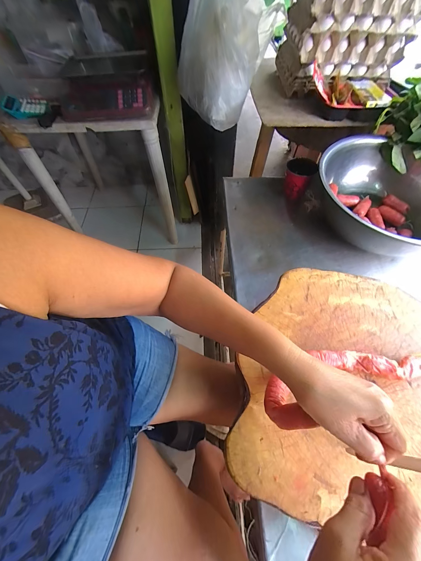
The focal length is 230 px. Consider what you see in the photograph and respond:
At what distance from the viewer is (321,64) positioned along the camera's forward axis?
66.5 cm

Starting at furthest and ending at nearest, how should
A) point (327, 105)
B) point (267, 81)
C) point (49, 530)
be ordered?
point (267, 81)
point (327, 105)
point (49, 530)

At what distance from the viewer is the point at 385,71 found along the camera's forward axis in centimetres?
66.6

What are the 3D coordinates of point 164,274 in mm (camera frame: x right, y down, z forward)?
(-67, -9, 339)

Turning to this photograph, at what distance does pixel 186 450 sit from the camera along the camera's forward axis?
91.3cm

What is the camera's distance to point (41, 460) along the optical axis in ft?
0.648

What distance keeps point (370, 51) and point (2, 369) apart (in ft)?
3.389

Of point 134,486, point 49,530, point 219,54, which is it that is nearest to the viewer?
point 49,530

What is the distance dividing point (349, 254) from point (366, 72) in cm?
54.7

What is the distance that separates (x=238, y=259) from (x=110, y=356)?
1.247 feet

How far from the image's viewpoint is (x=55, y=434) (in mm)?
218

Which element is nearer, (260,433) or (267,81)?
(260,433)

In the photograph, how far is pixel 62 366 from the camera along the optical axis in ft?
0.729

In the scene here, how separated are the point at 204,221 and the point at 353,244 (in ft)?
3.355

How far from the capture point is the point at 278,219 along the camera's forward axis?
2.158ft

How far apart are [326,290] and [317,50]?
2.280ft

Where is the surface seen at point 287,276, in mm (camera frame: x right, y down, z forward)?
(147, -8, 449)

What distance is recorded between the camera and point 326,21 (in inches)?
23.34

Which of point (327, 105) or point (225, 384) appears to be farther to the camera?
point (327, 105)

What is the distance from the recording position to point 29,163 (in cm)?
103.2

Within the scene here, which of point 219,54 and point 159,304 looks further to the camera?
point 219,54

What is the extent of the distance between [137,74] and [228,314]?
945 mm

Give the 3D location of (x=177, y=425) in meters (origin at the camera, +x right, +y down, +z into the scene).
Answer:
(-0.127, 0.564, 0.915)
